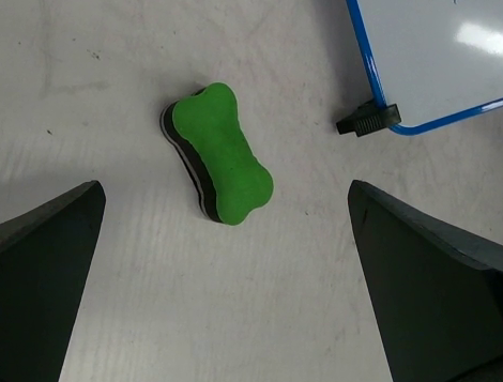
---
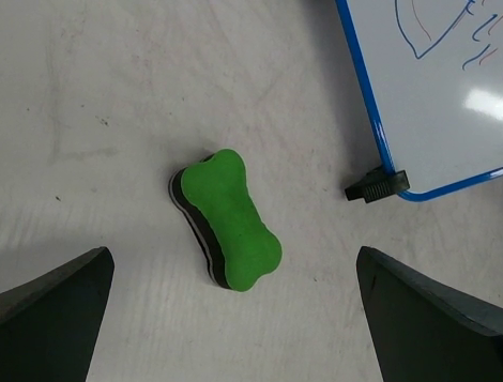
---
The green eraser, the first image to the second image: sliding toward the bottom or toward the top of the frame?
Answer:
toward the bottom
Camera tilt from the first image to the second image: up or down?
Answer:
up
